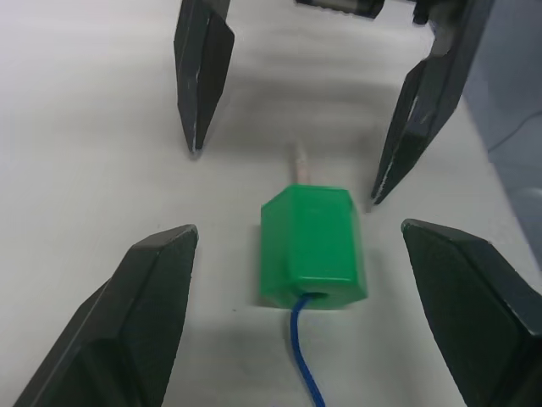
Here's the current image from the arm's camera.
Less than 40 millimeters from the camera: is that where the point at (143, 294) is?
no
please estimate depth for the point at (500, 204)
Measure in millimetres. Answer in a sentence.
The z-distance from the camera to the point at (500, 204) is 134 millimeters.
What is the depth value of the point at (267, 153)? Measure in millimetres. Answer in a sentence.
The estimated depth of the point at (267, 153) from the camera is 136 millimeters.
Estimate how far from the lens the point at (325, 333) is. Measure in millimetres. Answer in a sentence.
Measured from the camera, the point at (325, 333) is 101 millimeters away.
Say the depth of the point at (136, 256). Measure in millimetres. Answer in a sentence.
The distance from the camera to the point at (136, 256) is 72 millimeters.
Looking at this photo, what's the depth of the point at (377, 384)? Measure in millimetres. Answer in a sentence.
The z-distance from the camera to the point at (377, 384) is 92 millimeters.
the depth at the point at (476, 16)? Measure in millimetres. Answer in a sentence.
Seen from the camera, the point at (476, 16) lies at a depth of 102 millimeters.
